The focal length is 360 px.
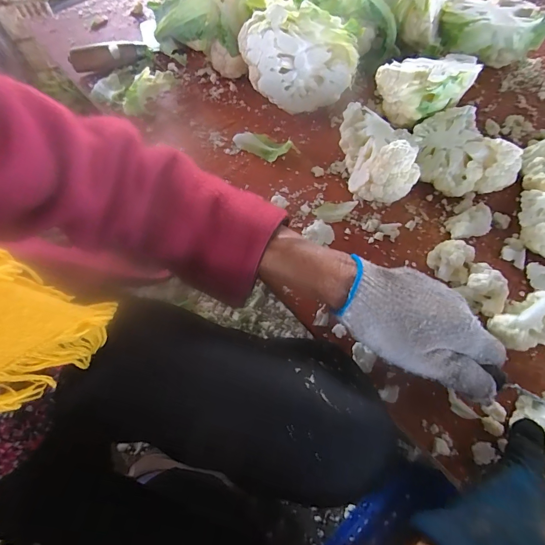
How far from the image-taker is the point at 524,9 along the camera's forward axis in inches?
17.81

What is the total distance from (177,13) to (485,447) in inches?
21.13

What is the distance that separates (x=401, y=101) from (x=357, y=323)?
0.265m

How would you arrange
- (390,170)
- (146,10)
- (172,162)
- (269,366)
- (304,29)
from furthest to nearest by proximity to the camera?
(146,10) > (304,29) > (390,170) > (172,162) > (269,366)

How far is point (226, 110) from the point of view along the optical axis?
1.487 ft

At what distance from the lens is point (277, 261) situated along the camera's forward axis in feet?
0.911

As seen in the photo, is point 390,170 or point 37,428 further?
point 390,170

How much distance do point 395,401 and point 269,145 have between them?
306mm

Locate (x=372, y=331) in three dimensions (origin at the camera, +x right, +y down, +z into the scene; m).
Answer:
(0.072, 0.042, 0.257)

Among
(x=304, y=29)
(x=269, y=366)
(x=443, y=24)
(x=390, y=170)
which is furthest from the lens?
(x=443, y=24)

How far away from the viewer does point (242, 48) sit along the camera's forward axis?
398mm

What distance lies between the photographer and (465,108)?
1.272ft

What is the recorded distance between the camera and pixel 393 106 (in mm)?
398

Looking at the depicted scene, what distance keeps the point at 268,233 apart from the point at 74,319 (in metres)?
0.143

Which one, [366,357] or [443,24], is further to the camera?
[443,24]

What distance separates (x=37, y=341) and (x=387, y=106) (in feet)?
1.320

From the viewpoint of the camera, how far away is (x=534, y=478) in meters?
0.233

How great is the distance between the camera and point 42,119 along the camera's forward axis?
22.4cm

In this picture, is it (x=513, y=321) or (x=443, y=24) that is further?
(x=443, y=24)

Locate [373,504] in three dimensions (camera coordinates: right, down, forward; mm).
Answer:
(163, 373, 576)

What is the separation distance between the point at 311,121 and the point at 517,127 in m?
0.251

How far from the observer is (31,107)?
0.220 metres

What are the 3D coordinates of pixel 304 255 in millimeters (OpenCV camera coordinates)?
(24, -13, 270)
